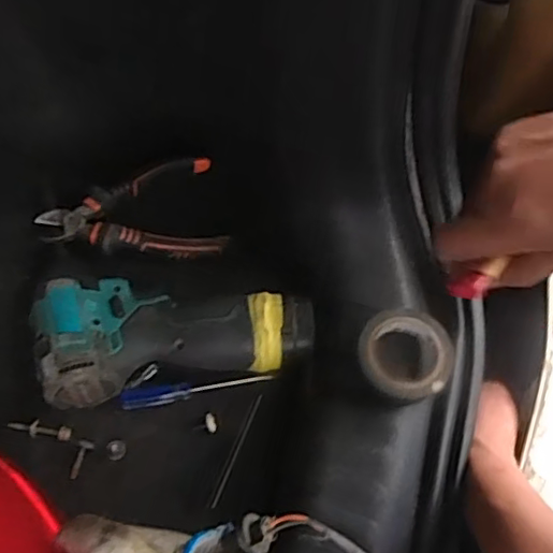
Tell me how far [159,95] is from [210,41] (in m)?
0.06

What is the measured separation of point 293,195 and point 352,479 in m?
0.22

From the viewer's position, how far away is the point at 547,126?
1.139 feet

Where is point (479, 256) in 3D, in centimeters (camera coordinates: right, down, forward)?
(10.7, -1.0, 34.7)

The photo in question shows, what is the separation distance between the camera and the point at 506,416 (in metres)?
0.46

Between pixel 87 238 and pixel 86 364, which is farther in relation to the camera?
pixel 87 238

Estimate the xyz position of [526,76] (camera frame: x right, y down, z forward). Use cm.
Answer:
(17.0, -13.4, 45.9)

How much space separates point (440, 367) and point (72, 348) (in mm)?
254

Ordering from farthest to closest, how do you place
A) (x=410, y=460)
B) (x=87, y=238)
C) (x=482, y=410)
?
1. (x=87, y=238)
2. (x=482, y=410)
3. (x=410, y=460)

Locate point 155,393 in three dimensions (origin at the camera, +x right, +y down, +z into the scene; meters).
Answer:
(-0.092, 0.089, 0.475)

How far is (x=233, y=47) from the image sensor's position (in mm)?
520

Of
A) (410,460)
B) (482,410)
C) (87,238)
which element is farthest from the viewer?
(87,238)

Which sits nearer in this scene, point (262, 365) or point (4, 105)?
point (262, 365)

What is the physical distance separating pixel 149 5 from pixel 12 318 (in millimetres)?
261

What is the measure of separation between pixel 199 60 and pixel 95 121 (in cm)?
10.1

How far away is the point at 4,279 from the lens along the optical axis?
0.52m

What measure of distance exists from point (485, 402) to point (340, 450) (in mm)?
126

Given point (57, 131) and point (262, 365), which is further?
point (57, 131)

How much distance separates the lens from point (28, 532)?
37.5 centimetres

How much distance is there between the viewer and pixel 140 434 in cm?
47.7

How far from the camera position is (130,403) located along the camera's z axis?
47.4cm

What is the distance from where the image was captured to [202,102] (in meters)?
0.55

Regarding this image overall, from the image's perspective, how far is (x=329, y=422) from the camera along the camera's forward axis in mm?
437
